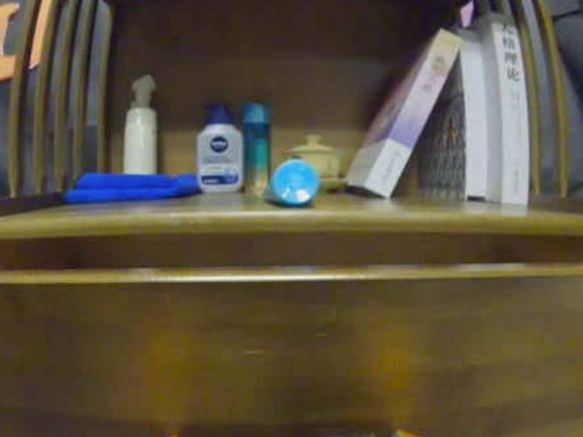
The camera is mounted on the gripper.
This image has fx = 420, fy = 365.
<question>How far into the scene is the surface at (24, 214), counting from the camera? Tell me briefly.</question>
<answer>0.31 metres or so.</answer>
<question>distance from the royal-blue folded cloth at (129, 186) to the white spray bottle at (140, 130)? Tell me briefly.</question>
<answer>~0.13 metres</answer>
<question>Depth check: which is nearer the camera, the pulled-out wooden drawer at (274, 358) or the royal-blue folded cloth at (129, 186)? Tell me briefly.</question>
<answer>The pulled-out wooden drawer is nearer.</answer>
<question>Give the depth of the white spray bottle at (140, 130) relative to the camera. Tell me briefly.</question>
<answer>0.53 metres from the camera.</answer>
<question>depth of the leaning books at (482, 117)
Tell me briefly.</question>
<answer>I'd say 0.43 metres.</answer>
